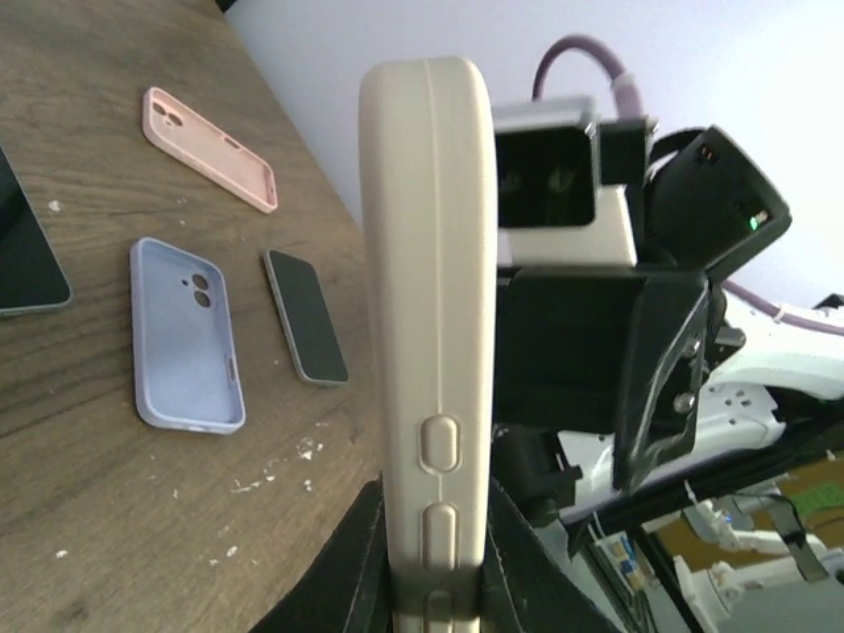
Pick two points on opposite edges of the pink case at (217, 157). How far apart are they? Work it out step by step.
Actual span ~ 15.6 cm
Opposite edges: (142, 106), (277, 199)
Span in pixels = sqrt((277 - 142)**2 + (199 - 106)**2) = 164 px
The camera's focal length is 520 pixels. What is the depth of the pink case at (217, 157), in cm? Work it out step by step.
Depth = focal length * actual span / span in pixels = 520 * 15.6 / 164 = 49.5 cm
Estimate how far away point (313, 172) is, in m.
0.733
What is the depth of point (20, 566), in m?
0.230
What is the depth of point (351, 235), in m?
0.732
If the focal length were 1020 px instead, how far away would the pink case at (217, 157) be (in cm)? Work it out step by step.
Depth = focal length * actual span / span in pixels = 1020 * 15.6 / 164 = 97.0 cm
